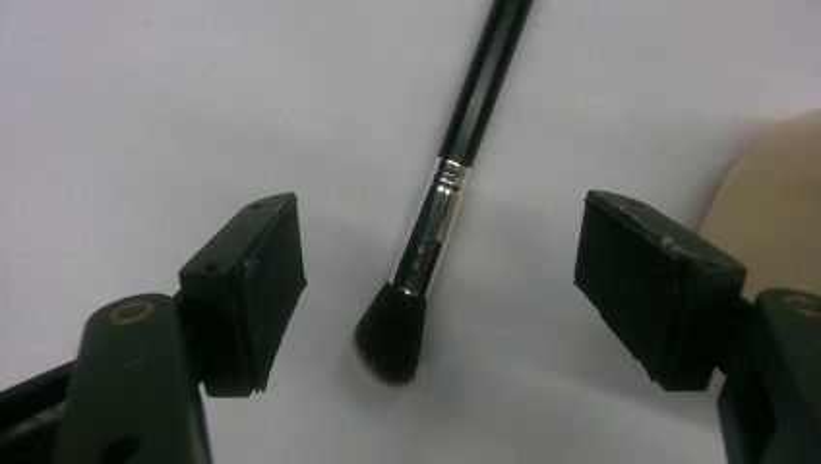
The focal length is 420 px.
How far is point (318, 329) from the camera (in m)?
0.16
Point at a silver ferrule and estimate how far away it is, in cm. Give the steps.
Location: (434, 221)
Edges: (407, 293), (455, 163)
Apparent size = √((455 − 407)² + (293 − 163)²) = 139 px
True size ≈ 4.7 cm
Distance = focal length × true size ÷ apparent size = 420 × 4.7 ÷ 139 = 14.2 cm
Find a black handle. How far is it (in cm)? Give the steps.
Location: (496, 43)
Edges: (469, 72), (500, 84)
Apparent size = √((500 − 469)² + (84 − 72)²) = 33 px
True size ≈ 1.1 cm
Distance = focal length × true size ÷ apparent size = 420 × 1.1 ÷ 33 = 14.0 cm
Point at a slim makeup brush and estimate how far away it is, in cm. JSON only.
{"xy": [392, 323], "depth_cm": 14.4}
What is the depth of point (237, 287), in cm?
7.0
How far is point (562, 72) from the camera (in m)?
0.14
